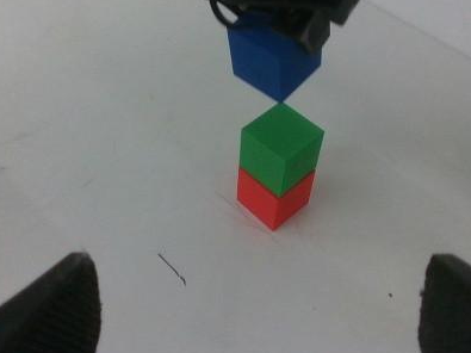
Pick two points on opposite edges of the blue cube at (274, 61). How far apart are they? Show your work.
Physical size ≈ 7.0 cm
Opposite edges: (228, 28), (303, 82)
Apparent size = √((303 − 228)² + (82 − 28)²) = 92 px
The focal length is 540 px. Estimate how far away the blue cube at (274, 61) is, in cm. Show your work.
Depth = focal length × physical size / apparent size = 540 × 7.0 / 92 = 41.1 cm
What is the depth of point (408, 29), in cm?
72.7
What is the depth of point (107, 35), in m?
0.68
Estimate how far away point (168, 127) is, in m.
0.58
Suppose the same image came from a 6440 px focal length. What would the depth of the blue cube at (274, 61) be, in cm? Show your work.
Depth = focal length × physical size / apparent size = 6440 × 7.0 / 92 = 490.0 cm
